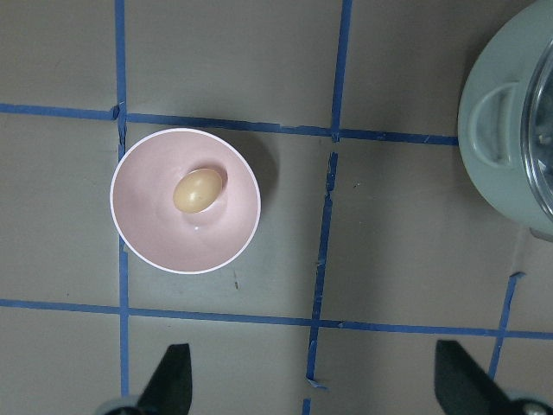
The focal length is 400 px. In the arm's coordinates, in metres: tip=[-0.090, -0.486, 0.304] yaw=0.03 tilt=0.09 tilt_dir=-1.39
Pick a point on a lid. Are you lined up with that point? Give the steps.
Lid: at (537, 134)
Spot straight below the gripper: (287, 204)
Gap right in the image ≈ 0.202 m
Gap up in the image ≈ 0.078 m
Image right, in the arm's axes = (cos(yaw), sin(yaw)) = (cos(0.03), sin(0.03)) = (1.000, 0.030)
Image up, in the arm's axes = (-sin(yaw), cos(yaw)) = (-0.030, 1.000)
Move = gap right × image right + gap up × image up = 0.202 × (1.000, 0.030) + 0.078 × (-0.030, 1.000) = (0.200, 0.084) m
Target = tip + move = (-0.090, -0.486) + (0.200, 0.084) = (0.110, -0.402) m
Length of the move = √(0.200² + 0.084²) = 0.217 m
Lined up (within 0.02 m)? 0.217 ≥ 0.02, so no
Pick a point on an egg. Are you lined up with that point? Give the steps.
Egg: at (199, 189)
Spot straight below the gripper: (287, 204)
Gap right in the image ≈ -0.093 m
Gap up in the image ≈ 0.027 m
Image right, in the arm's axes = (cos(yaw), sin(yaw)) = (cos(0.03), sin(0.03)) = (1.000, 0.030)
Image up, in the arm's axes = (-sin(yaw), cos(yaw)) = (-0.030, 1.000)
Move = gap right × image right + gap up × image up = -0.093 × (1.000, 0.030) + 0.027 × (-0.030, 1.000) = (-0.094, 0.024) m
Target = tip + move = (-0.090, -0.486) + (-0.094, 0.024) = (-0.184, -0.462) m
Length of the move = √((-0.094)² + 0.024²) = 0.097 m
Lined up (within 0.02 m)? 0.097 ≥ 0.02, so no
